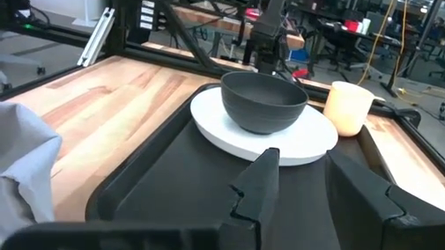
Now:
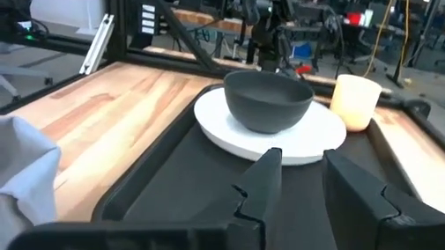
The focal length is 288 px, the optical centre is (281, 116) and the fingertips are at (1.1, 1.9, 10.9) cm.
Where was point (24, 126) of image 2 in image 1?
[26, 113]
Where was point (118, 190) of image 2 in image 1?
[112, 182]
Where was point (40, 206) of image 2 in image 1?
[39, 191]
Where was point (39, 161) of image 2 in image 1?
[40, 148]
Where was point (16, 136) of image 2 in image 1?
[18, 122]
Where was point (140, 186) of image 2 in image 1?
[135, 178]
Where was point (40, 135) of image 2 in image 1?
[42, 123]
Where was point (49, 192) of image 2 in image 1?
[47, 178]
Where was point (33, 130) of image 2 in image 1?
[35, 118]
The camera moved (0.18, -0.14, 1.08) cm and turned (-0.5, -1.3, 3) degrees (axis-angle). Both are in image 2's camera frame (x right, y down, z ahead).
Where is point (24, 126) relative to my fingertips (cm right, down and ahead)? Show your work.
In image 1: (26, 113)
Lens distortion: small
Corrected for the turn = (26, 113) rotated by (0.5, 1.3, -3) degrees = (38, 123)
Disparity in x = 38 − 24 = 14 px
Pixels from centre = 38 − 281 = -243 px
Depth = (focal length × move right − pixels from centre × move ahead) / disparity = (288 × 0.18 − (-243) × 1.08) / 14 = (51.84 − (-262.44)) / 14 = 314.28 / 14 = 22.4 cm
Right of the camera ≈ -20.3 cm
Down from the camera ≈ 0.8 cm
From the fingertips = (right, down, depth) − fingertips = (-20.3, 0.8, 22.4) − (1.1, 1.9, 10.9) = (-21.4, -1.1, 11.5) cm
Between the fingers? no
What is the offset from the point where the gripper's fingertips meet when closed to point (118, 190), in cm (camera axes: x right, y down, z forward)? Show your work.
In image 1: (112, 182)
Lens distortion: small
Corrected for the turn = (112, 182) rotated by (0.5, 1.3, -3) degrees = (125, 187)
Disparity in x = 125 − 118 = 7 px, too small to triangulate
Depth by eye ≈ 28.2 cm
Right of the camera ≈ -16.2 cm
Down from the camera ≈ 7.4 cm
From the fingertips = (right, down, depth) − fingertips = (-16.2, 7.4, 28.2) − (1.1, 1.9, 10.9) = (-17.3, 5.5, 17.3) cm
Between the fingers? no
